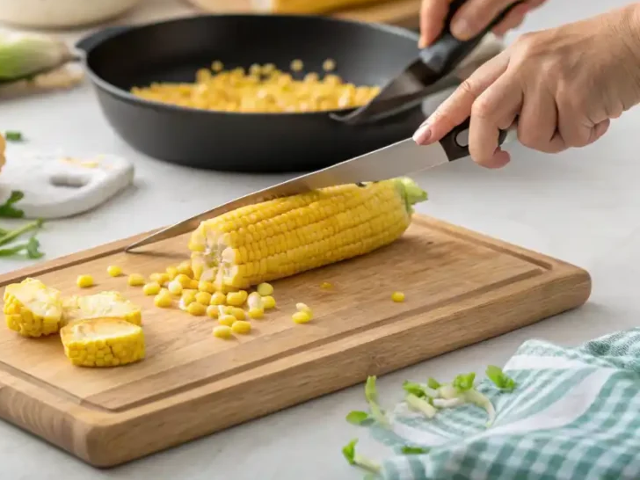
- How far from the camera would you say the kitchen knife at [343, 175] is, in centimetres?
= 127
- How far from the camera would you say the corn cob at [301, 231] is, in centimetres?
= 124
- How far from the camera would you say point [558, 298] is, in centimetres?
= 123
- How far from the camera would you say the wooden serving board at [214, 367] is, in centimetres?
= 113
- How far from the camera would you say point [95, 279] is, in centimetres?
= 124
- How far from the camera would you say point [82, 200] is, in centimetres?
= 138
